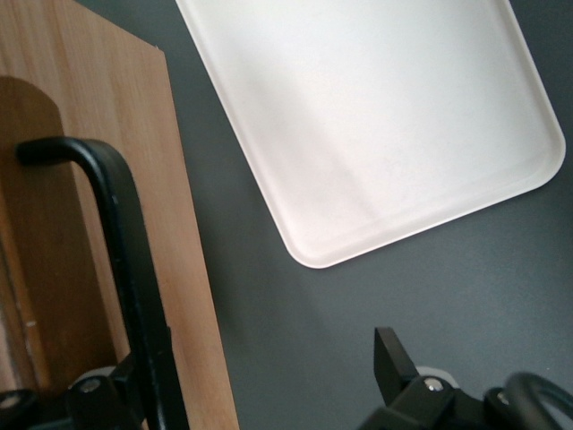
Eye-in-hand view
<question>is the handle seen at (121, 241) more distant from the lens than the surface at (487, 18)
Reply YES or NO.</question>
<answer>NO</answer>
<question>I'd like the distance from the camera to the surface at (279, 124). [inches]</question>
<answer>roughly 13.9 inches</answer>
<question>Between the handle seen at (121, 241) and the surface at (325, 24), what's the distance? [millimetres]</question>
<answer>roughly 305 millimetres</answer>
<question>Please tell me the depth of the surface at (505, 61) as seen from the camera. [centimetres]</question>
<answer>roughly 29.9 centimetres</answer>
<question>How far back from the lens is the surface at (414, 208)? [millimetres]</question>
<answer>roughly 336 millimetres</answer>
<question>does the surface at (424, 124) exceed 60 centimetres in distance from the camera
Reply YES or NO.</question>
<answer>NO</answer>
